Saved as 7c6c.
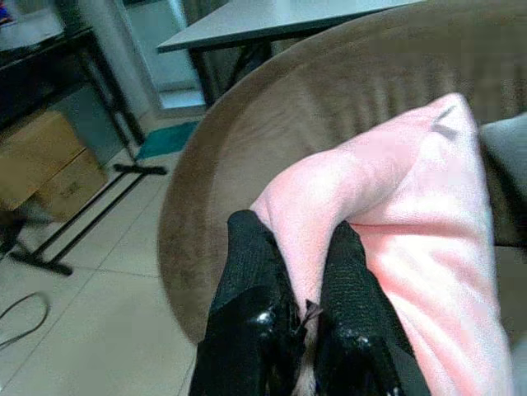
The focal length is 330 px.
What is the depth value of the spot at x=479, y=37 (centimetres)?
48.8cm.
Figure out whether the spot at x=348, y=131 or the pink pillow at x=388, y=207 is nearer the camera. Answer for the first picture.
The pink pillow at x=388, y=207.
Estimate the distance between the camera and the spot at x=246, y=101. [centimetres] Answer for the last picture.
50.9cm.
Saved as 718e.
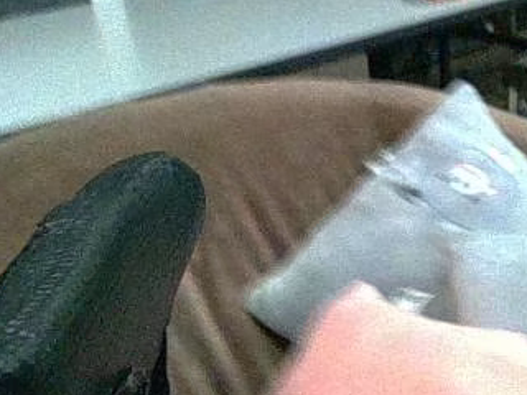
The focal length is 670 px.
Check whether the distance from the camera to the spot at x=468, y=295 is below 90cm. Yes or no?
Yes.
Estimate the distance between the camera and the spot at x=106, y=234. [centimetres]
7.6cm.
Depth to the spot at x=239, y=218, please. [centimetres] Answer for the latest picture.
63.3cm.
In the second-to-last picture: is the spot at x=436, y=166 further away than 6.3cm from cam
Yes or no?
Yes.
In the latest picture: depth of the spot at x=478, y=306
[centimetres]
42.7cm.
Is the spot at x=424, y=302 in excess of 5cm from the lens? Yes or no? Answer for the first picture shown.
Yes.
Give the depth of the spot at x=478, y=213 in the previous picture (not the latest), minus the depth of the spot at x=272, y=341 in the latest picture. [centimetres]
-49.6cm.
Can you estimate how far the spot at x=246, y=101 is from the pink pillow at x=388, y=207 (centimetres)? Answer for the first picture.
42.2cm.
